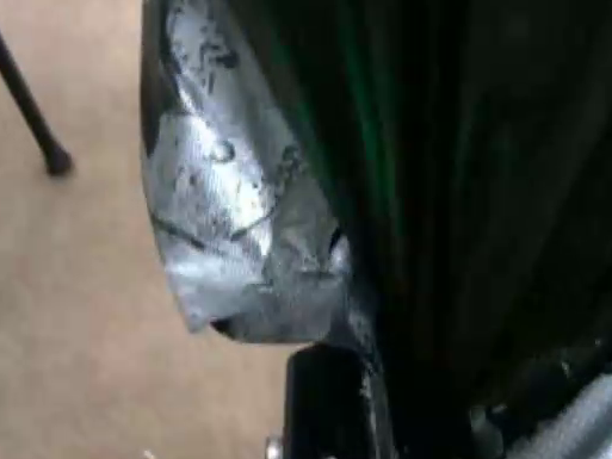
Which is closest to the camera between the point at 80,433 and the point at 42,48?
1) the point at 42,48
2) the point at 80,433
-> 2
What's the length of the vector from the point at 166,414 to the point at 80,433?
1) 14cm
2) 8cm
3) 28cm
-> 2
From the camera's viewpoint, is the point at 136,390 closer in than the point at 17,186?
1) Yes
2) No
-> 1
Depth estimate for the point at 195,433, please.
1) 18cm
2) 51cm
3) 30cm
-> 2
